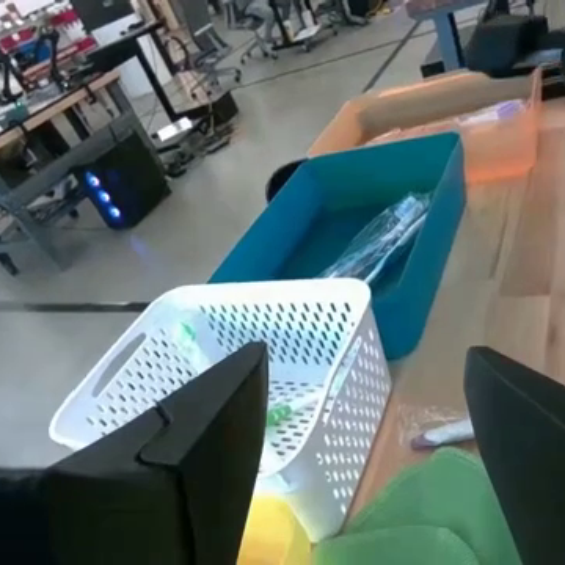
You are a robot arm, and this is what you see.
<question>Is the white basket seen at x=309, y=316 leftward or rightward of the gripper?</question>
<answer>left</answer>
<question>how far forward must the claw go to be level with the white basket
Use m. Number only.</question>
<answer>0.241</answer>
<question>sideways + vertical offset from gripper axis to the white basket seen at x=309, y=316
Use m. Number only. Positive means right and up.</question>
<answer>-0.024, -0.090</answer>
